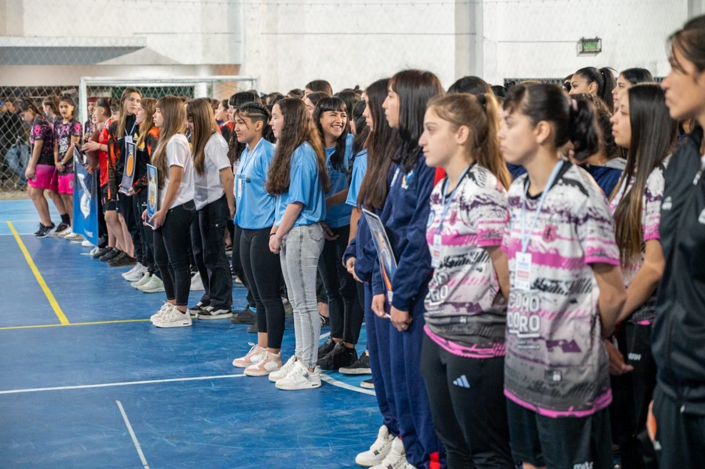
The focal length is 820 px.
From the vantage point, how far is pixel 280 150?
15.7 feet

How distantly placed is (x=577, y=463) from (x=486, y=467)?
42 cm

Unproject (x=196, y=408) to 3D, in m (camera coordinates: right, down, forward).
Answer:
(-0.87, 0.97, 4.55)

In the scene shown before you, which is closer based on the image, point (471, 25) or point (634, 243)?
point (634, 243)

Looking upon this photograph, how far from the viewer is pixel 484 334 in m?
2.63

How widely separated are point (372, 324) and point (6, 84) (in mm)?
14839

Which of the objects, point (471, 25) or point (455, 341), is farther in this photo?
point (471, 25)

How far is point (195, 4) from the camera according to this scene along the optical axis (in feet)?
52.5

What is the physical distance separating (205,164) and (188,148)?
0.76 ft

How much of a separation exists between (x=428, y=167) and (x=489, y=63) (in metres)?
13.3

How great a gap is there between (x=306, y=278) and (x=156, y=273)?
3.46 meters

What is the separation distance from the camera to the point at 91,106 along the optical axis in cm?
1013

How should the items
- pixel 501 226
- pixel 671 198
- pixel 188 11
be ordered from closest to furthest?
1. pixel 671 198
2. pixel 501 226
3. pixel 188 11

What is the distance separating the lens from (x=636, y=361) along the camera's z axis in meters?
2.83

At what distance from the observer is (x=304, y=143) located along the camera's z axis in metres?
4.78

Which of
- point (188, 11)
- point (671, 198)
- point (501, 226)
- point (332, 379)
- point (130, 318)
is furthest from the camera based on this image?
point (188, 11)

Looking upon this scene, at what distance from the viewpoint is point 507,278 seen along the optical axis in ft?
8.55

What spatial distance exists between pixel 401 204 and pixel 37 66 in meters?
15.1

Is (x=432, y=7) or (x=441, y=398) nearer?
(x=441, y=398)

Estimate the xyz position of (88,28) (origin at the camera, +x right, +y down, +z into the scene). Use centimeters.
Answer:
(-505, -395, 1567)

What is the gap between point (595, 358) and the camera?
2.32 meters

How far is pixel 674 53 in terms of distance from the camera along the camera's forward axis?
199cm

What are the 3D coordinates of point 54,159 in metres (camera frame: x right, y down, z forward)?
(-4.03, -1.02, 11.08)
